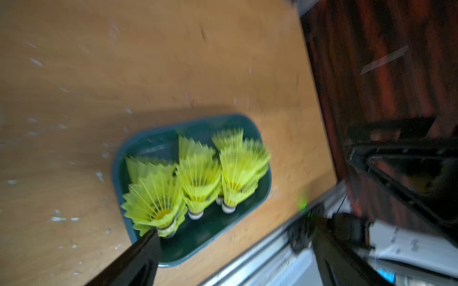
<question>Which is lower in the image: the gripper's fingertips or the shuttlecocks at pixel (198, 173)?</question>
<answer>The gripper's fingertips.</answer>
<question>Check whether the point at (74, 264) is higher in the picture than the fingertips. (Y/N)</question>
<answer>N.</answer>
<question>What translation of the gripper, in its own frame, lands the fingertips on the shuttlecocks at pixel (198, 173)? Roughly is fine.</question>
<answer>55 mm left, 65 mm down, 144 mm forward.</answer>
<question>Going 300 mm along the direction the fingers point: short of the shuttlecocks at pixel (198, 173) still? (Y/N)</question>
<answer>N.</answer>
